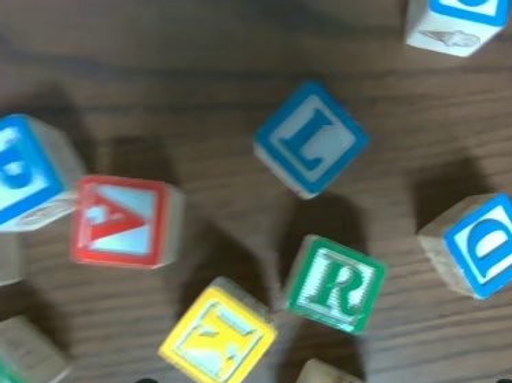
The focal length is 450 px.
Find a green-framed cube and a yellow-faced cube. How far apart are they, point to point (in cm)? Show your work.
Green-framed cube: pixel (335, 282), depth ≈ 16.1 cm
Yellow-faced cube: pixel (218, 341), depth ≈ 15.7 cm
Gap across the image ≈ 4.6 cm
Depth gap = 16.1 - 15.7 = 0.4 cm
Straight-line distance = sqrt(gap across the image^2 + depth gap^2) = sqrt(4.6^2 + 0.4^2) = 4.6 cm
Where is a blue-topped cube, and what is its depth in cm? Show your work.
Pixel: (310, 139)
Edges: (276, 175), (342, 109)
Apparent span = sqrt((342 - 276)^2 + (175 - 109)^2) = 93 px
Real span ≈ 3.3 cm
Distance = focal length * real span / apparent span = 450 * 3.3 / 93 = 16.0 cm
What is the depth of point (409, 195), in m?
0.19
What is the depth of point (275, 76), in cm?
18.5
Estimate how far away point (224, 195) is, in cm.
18.4
